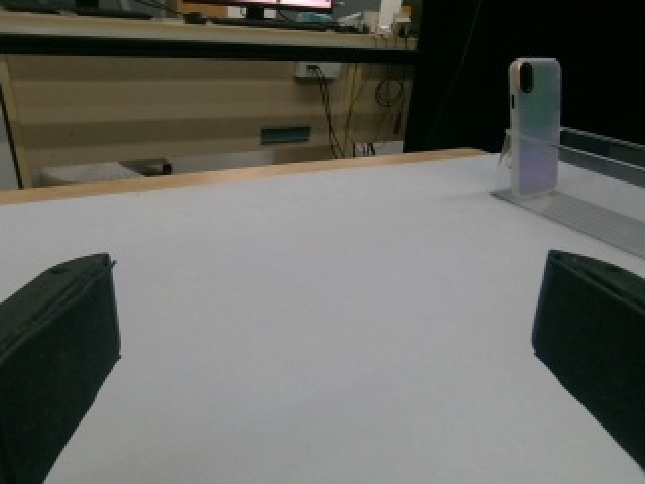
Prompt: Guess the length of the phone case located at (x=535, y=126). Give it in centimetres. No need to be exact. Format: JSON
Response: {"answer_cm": 15}

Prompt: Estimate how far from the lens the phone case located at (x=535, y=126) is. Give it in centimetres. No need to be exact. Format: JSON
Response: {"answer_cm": 47}

